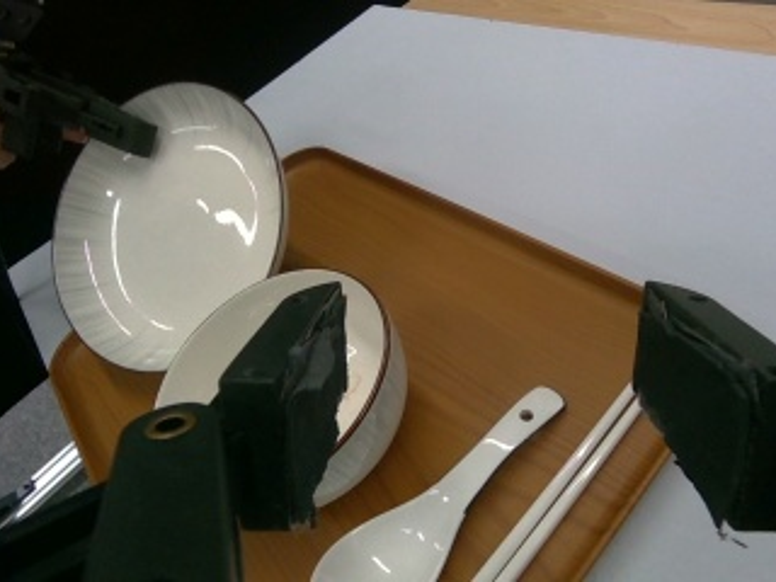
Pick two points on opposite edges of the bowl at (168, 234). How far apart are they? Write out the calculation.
Real size ≈ 17.7 cm
Opposite edges: (65, 309), (262, 130)
Apparent size = √((262 - 65)² + (309 - 130)²) = 266 px
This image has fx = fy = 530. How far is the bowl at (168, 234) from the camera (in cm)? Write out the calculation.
Depth = focal length × real size / apparent size = 530 × 17.7 / 266 = 35.3 cm
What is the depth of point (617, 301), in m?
0.272
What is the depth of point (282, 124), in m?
0.521
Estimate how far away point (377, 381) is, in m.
0.206
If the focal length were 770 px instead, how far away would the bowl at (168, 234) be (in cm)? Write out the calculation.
Depth = focal length × real size / apparent size = 770 × 17.7 / 266 = 51.2 cm
